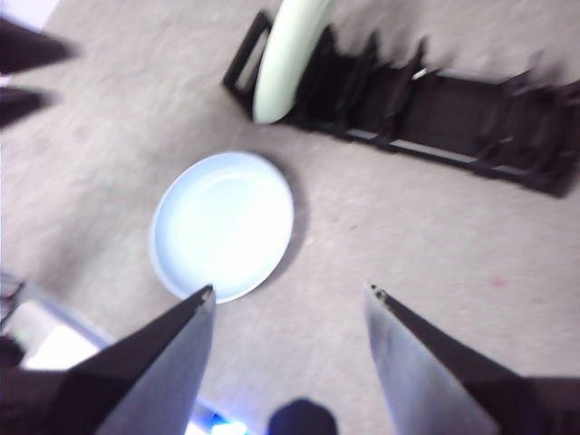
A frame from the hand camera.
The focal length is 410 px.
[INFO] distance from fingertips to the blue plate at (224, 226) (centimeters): 42
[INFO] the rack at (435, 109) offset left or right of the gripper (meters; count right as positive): +0.16
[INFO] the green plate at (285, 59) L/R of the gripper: left
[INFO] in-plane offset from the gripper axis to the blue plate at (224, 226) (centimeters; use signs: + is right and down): (-10, +13)
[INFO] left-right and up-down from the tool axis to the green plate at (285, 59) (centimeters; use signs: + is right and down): (-1, -7)
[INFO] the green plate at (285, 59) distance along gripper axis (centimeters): 31
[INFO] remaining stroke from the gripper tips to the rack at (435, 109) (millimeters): 382
